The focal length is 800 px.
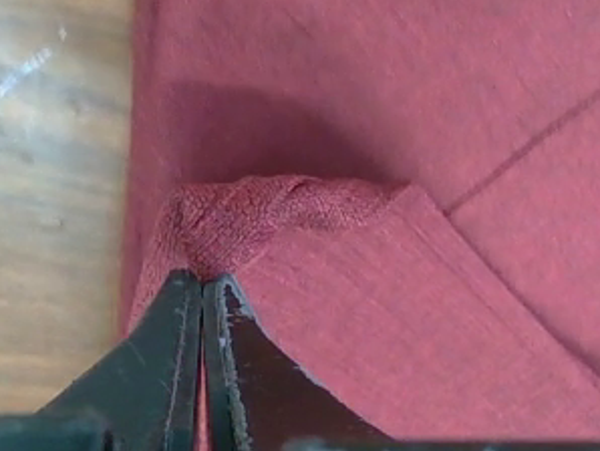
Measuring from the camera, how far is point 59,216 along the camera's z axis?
0.227m

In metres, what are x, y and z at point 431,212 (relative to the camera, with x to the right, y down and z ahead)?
(0.041, -0.004, 0.255)

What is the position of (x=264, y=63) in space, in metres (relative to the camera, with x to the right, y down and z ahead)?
(-0.010, -0.044, 0.214)

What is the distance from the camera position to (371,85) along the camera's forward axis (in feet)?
0.747

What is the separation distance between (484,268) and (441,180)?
40 millimetres

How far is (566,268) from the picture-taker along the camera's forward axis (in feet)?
0.945

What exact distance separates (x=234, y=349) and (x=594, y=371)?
251 mm

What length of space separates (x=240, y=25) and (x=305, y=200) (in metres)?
0.052

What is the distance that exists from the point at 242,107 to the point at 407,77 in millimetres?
49

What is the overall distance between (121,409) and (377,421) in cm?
23.2

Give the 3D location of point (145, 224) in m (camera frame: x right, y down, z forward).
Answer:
(-0.046, 0.000, 0.231)

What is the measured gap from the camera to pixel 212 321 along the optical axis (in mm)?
115

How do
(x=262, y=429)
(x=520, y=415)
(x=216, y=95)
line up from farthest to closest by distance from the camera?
(x=520, y=415), (x=216, y=95), (x=262, y=429)

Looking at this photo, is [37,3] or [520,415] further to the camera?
[520,415]

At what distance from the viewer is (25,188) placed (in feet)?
0.721

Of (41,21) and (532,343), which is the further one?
(532,343)

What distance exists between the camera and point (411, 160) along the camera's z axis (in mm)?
246

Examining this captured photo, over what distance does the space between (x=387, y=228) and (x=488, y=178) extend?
3.6cm

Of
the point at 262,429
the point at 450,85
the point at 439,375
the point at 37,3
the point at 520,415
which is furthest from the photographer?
the point at 520,415

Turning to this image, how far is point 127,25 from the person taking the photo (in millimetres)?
203

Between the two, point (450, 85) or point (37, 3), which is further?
point (450, 85)

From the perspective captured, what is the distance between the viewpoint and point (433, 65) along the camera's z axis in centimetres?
23.0

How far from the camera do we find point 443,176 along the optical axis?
253 millimetres
